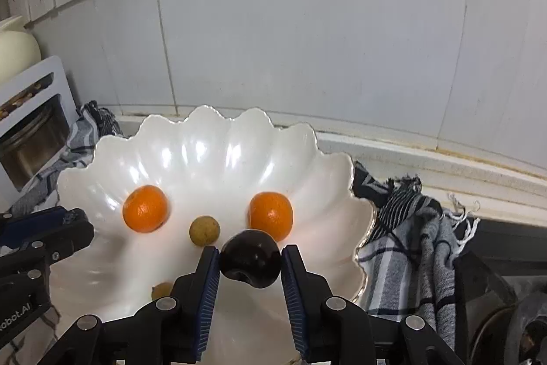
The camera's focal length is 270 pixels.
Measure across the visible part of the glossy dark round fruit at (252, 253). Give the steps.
Physical size ≈ 2.5 cm
Opposite edges: (243, 282), (261, 230)
Size in the image = √((261 - 243)² + (282 - 230)²) = 55 px
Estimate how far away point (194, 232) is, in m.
0.227
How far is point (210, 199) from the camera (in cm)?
28.0
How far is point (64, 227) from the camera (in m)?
0.133
